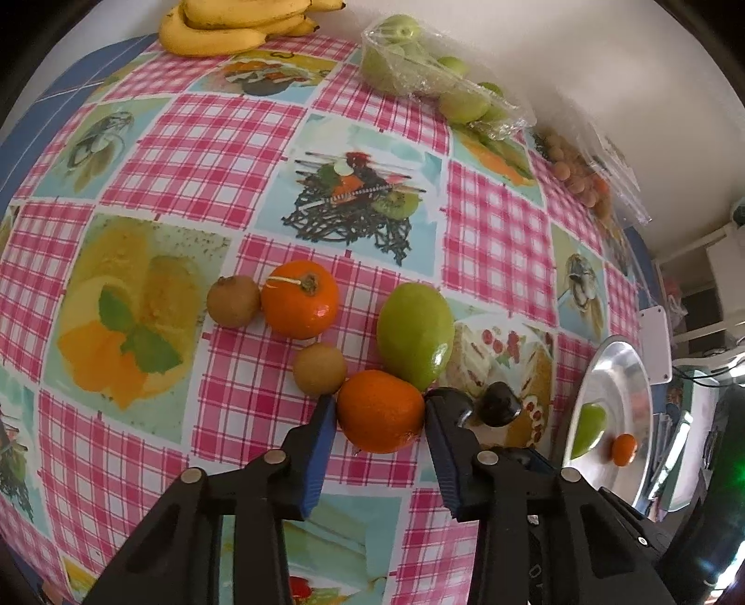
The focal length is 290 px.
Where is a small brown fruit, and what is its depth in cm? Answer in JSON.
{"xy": [320, 368], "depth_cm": 12.1}
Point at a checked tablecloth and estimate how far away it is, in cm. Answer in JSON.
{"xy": [196, 148], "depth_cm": 13.9}
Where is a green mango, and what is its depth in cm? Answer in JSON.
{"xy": [414, 334], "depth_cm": 13.0}
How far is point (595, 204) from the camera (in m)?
0.294
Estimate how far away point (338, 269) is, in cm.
15.7
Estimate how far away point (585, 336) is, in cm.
22.9
